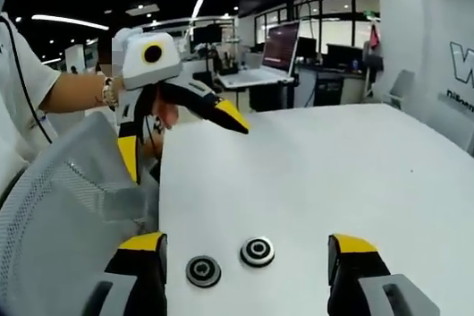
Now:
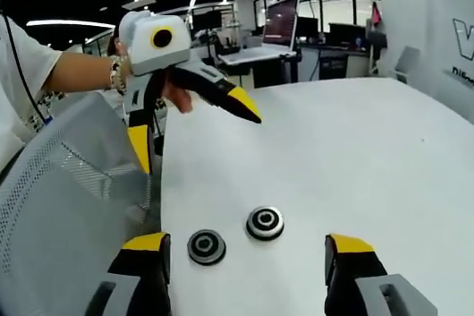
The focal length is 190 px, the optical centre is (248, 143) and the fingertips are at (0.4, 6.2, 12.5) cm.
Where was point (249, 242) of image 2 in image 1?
[242, 268]
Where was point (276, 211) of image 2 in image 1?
[268, 242]
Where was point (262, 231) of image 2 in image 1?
[255, 259]
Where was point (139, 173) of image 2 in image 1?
[135, 190]
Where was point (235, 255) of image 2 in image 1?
[230, 279]
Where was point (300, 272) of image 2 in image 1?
[290, 296]
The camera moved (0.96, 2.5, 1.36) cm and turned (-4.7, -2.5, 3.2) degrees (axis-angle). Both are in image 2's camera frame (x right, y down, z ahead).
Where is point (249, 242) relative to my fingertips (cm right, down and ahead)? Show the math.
Same point in image 1: (242, 268)
Lens distortion: too large to triangulate
Estimated depth: about 20.2 cm
Right of the camera: about 0.1 cm
Down from the camera: about 11.6 cm
Offset = (right, down, depth) - fingertips = (0.1, 11.6, 20.2) - (0.4, 6.2, 12.5) = (-0.3, 5.4, 7.7) cm
Would the fingertips close on that exact spot? no
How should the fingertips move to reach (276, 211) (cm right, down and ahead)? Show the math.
Same point in image 1: (268, 242)
Lens distortion: too large to triangulate
Estimated depth: about 21.5 cm
Right of the camera: about 3.4 cm
Down from the camera: about 8.2 cm
Offset = (right, down, depth) - fingertips = (3.4, 8.2, 21.5) - (0.4, 6.2, 12.5) = (3.0, 2.0, 9.0) cm
Would the fingertips close on that exact spot? no
